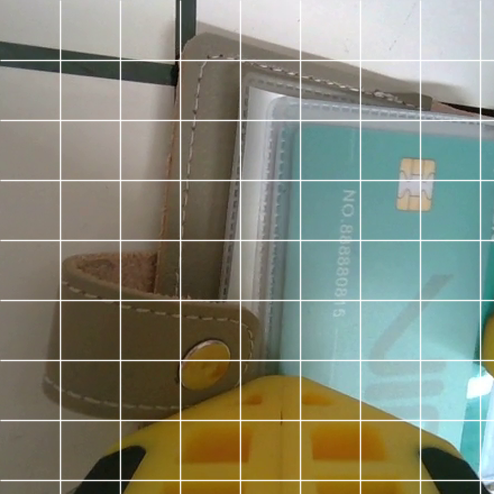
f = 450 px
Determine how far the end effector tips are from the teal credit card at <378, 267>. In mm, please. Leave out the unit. 35
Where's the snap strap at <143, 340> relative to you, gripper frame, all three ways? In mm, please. left: 23, up: 25, back: 12
